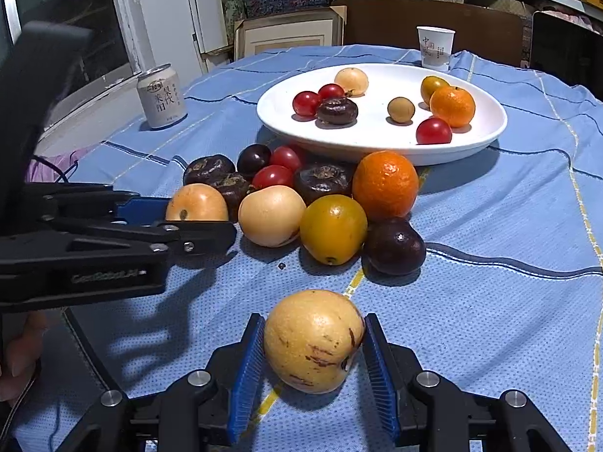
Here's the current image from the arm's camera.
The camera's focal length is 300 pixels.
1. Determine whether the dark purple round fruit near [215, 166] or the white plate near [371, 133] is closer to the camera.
dark purple round fruit
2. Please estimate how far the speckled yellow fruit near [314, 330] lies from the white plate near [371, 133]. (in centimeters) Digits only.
22.2
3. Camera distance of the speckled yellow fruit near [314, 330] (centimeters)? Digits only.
10.2
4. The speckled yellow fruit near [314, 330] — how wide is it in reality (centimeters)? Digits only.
3.5
